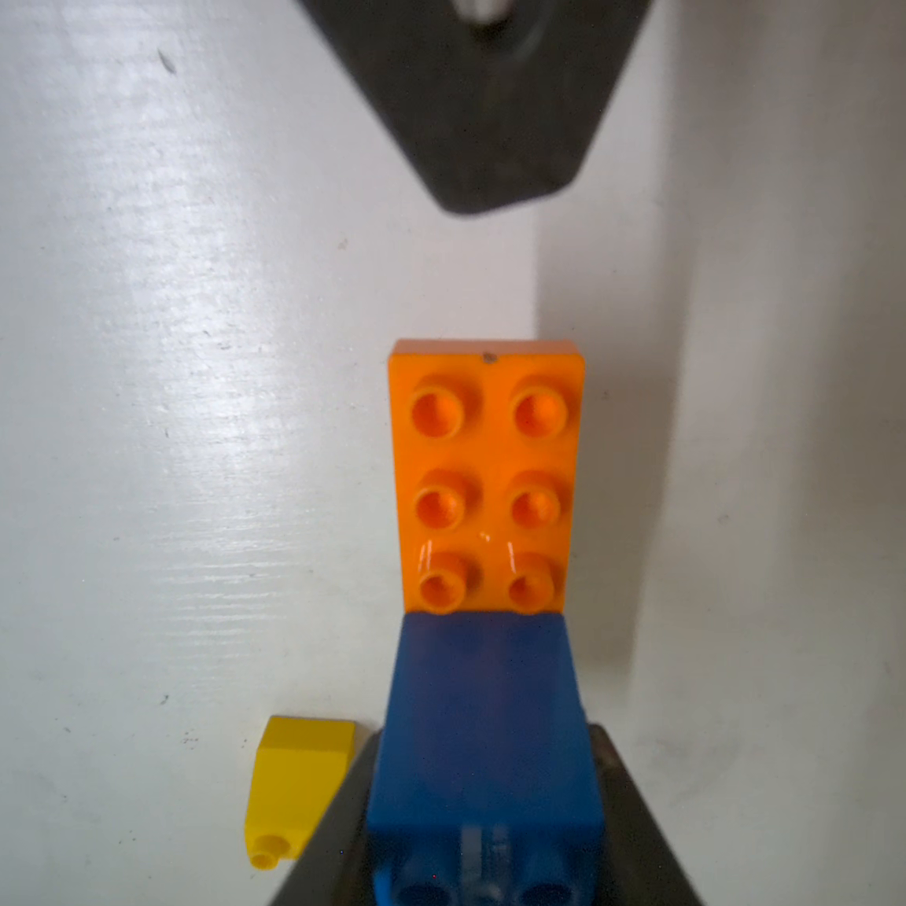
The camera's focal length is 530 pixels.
Q1. Give me the fingertip distance to the blue brick at (483, 735).
A1. Close to 2.0 centimetres.

Q2. How far the fingers are from the orange plate at (488, 464)?
A2. 5.1 centimetres in a straight line.

